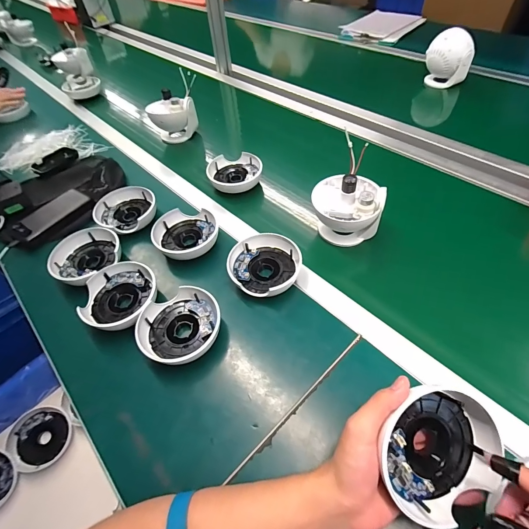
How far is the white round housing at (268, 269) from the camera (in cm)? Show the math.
Opposite edges: (226, 263), (302, 263)
Physical size ≈ 12.8 cm
Size in pixels = 302 - 226 = 76 px
Focal length ≈ 310 px
Depth = focal length × physical size / size in pixels = 310 × 12.8 / 76 = 52.2 cm
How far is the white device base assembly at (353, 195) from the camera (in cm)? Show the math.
Opposite edges: (345, 129), (345, 247)
Physical size ≈ 20.4 cm
Size in pixels = 247 - 129 = 118 px
Depth = focal length × physical size / size in pixels = 310 × 20.4 / 118 = 53.6 cm
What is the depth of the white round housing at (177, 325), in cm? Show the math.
Opposite edges: (135, 326), (220, 326)
Physical size ≈ 12.7 cm
Size in pixels = 220 - 135 = 85 px
Depth = focal length × physical size / size in pixels = 310 × 12.7 / 85 = 46.3 cm
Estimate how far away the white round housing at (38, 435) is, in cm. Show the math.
Opposite edges: (6, 439), (71, 439)
Physical size ≈ 13.8 cm
Size in pixels = 71 - 6 = 65 px
Depth = focal length × physical size / size in pixels = 310 × 13.8 / 65 = 65.8 cm
